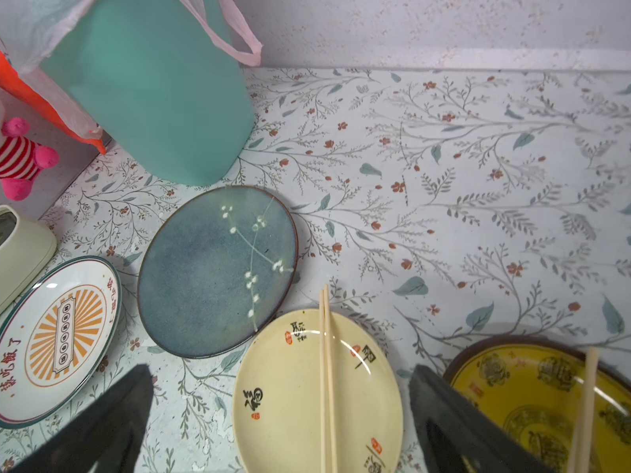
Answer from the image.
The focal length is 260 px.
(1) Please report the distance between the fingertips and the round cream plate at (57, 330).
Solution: 421 millimeters
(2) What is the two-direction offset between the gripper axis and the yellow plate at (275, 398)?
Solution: left 8 millimeters / down 163 millimeters
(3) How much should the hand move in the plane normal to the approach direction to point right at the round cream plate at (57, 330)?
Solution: left 314 millimeters / down 191 millimeters
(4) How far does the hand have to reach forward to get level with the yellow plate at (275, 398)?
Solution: 101 millimeters
